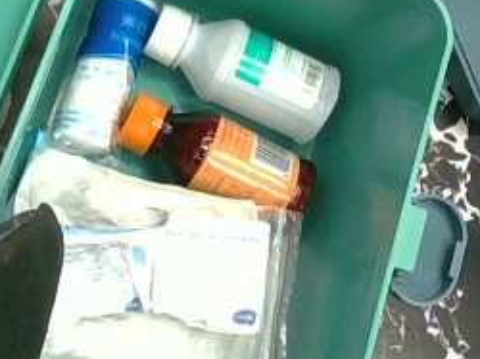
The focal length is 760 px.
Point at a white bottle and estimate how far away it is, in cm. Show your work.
Position in the image: (235, 66)
Edge pixels: (156, 26), (330, 113)
Span in the image = sqrt((330 - 156)^2 + (113 - 26)^2) = 195 px
True span: about 9.8 cm
Distance from the camera = focal length * true span / span in the image = 760 * 9.8 / 195 = 38.2 cm
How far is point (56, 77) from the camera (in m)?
0.371
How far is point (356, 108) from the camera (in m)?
0.391
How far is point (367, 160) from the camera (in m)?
0.358
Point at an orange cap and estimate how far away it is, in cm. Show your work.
Position in the image: (144, 118)
Edge pixels: (130, 148), (155, 99)
Span in the image = sqrt((155 - 130)^2 + (148 - 99)^2) = 55 px
True span: about 2.7 cm
Distance from the camera = focal length * true span / span in the image = 760 * 2.7 / 55 = 37.3 cm
